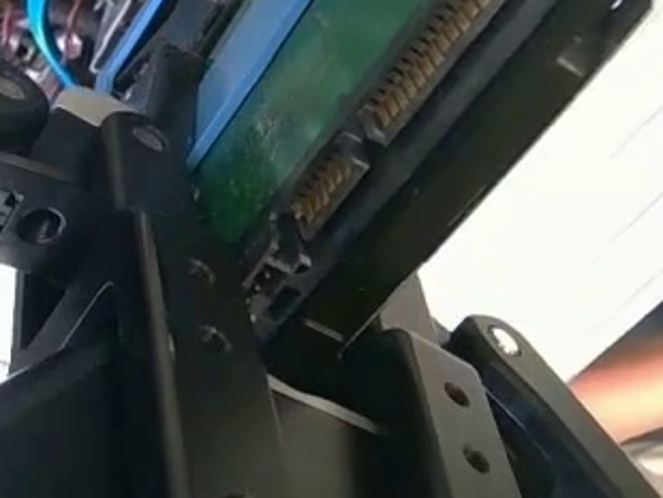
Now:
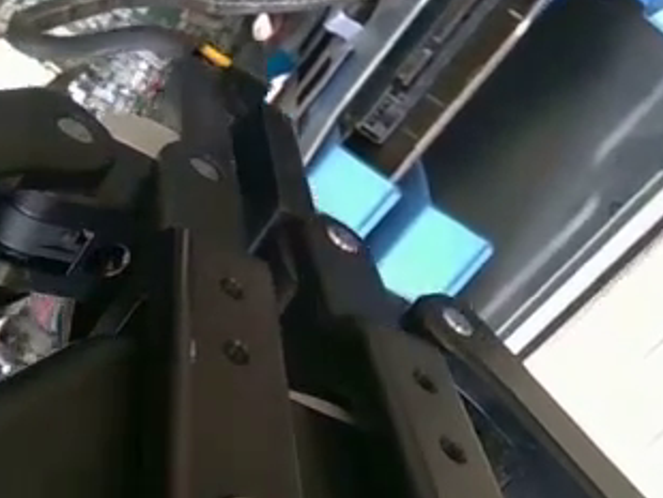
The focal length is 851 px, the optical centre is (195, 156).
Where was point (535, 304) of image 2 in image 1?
hidden
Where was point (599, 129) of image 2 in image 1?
out of view
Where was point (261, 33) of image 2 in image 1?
out of view
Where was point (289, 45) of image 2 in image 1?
out of view
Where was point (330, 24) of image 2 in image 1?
out of view
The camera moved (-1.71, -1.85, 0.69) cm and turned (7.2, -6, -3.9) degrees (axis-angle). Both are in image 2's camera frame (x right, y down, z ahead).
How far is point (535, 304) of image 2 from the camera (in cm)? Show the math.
In image 1: hidden, so can't triangulate
Depth by eye ≈ 21.3 cm
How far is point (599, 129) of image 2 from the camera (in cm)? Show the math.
In image 1: out of view, so can't triangulate
Depth by eye ≈ 23.7 cm
